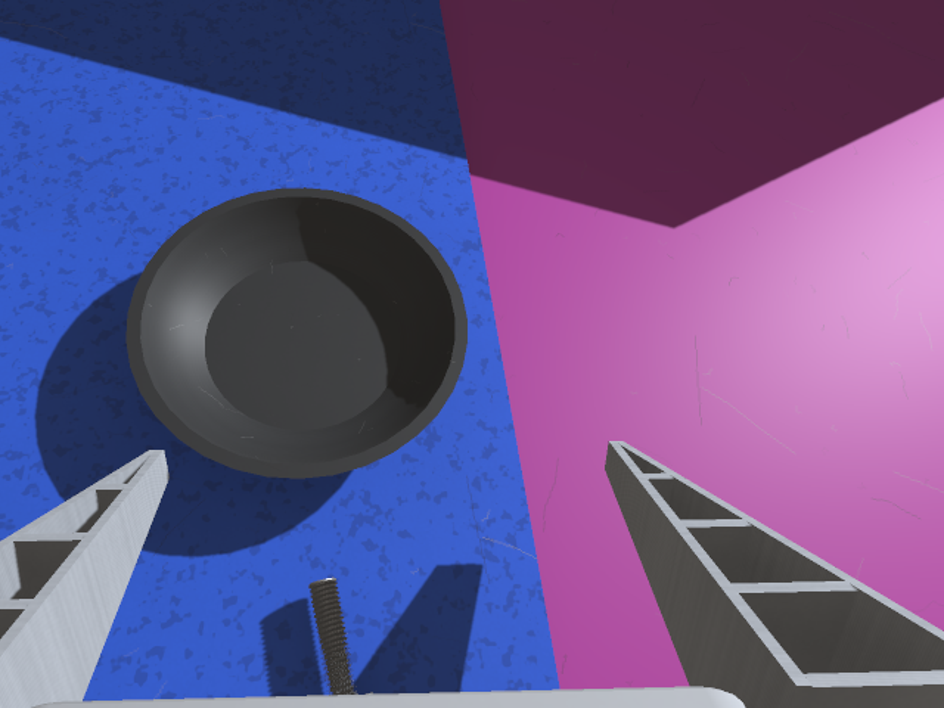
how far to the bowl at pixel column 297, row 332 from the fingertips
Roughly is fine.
The Euclidean distance from the gripper fingertips to the bowl is 44 mm.
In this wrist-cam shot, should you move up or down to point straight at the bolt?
Per the wrist feed, pointing the jaws at the bolt needs a move down.
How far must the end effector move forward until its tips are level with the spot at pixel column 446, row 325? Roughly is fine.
In the gripper's forward direction, the gap from the tips to the spot at pixel column 446, row 325 measures 32 mm.
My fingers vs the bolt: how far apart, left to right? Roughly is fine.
The lateral move that lines the hand up with the bolt is 11 mm left.
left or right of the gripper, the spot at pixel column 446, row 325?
Compared with the jaws, the spot at pixel column 446, row 325 is off to the right.
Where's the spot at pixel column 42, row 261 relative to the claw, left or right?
To grasp the spot at pixel column 42, row 261, the jaws have to slide left.
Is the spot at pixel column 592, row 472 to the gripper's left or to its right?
Relative to my fingers, the spot at pixel column 592, row 472 is on my right.
